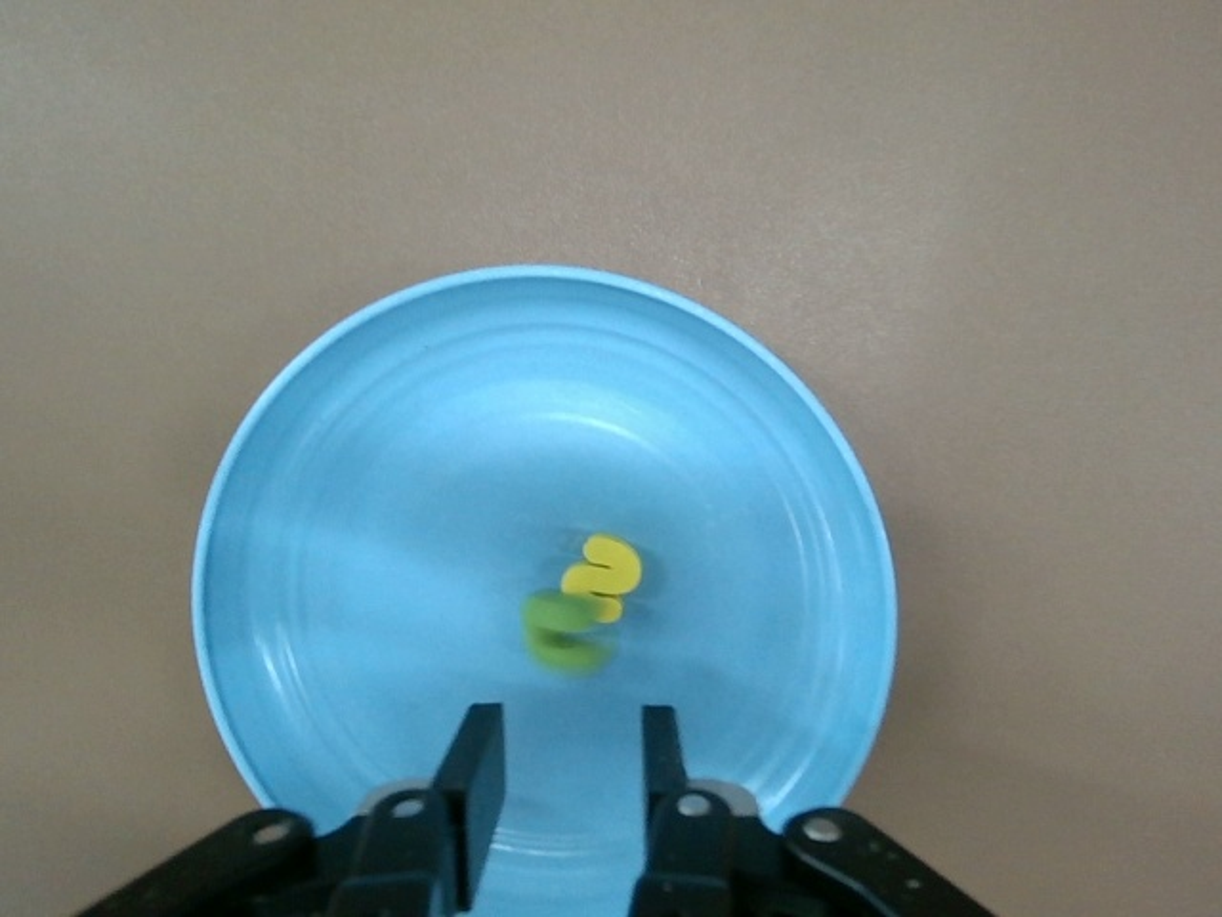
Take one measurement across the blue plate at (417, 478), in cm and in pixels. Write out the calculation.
Actual size ≈ 19.3 cm
Opposite edges: (230, 748), (836, 432)
Size in the image = √((836 - 230)² + (748 - 432)²) = 683 px
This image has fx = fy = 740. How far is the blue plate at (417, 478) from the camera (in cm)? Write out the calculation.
Depth = focal length × actual size / size in the image = 740 × 19.3 / 683 = 20.9 cm
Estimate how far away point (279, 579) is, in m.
0.22
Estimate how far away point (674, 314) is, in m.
0.20
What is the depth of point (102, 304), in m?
0.22
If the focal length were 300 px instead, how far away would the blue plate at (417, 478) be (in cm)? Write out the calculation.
Depth = focal length × actual size / size in the image = 300 × 19.3 / 683 = 8.5 cm
